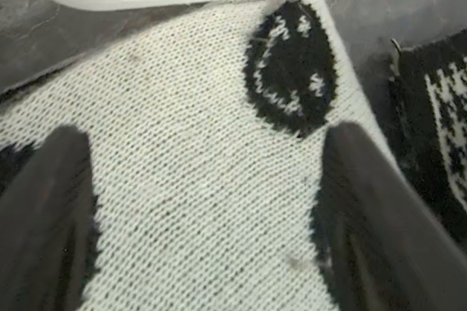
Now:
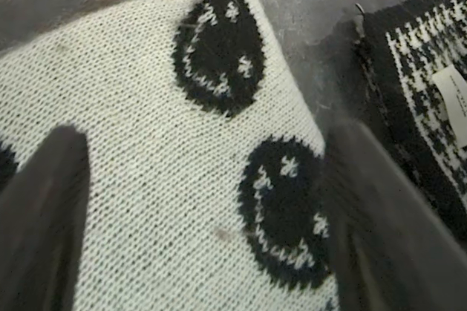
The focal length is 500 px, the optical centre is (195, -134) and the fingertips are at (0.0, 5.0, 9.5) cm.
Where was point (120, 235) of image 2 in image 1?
[191, 257]
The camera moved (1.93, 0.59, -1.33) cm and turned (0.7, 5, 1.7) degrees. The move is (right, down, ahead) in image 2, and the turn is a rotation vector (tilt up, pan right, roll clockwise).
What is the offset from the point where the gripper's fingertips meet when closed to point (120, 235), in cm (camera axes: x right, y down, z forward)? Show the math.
Same point in image 1: (191, 257)
Lens distortion: small
With the camera's turn undone = (191, 257) rotated by (-0.7, -5, -1.7) degrees = (159, 269)
Disparity in x = 159 − 120 = 39 px
Pixels from centre = 159 − 195 = -36 px
Depth = (focal length × move right − pixels from centre × move ahead) / disparity = (500 × 1.93 − (-36) × (-1.33)) / 39 = (965 − 47.88) / 39 = 917.12 / 39 = 23.5 cm
Right of the camera ≈ -3.5 cm
Down from the camera ≈ 16.3 cm
Offset = (right, down, depth) − fingertips = (-3.5, 16.3, 23.5) − (0.0, 5.0, 9.5) = (-3.5, 11.3, 14.0) cm
Is that point where the fingertips would close? no
